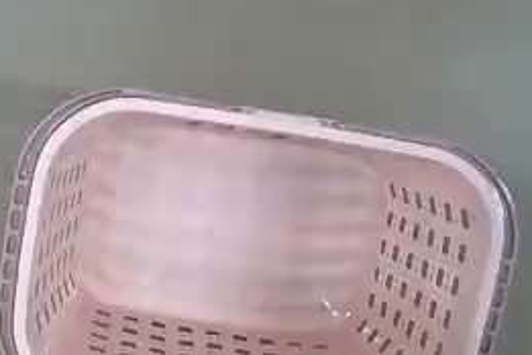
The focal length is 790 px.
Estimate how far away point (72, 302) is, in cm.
59.9
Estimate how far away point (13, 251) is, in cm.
46.9
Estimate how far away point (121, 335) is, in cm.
59.6
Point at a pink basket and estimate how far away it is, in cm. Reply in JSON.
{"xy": [223, 270], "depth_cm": 64.4}
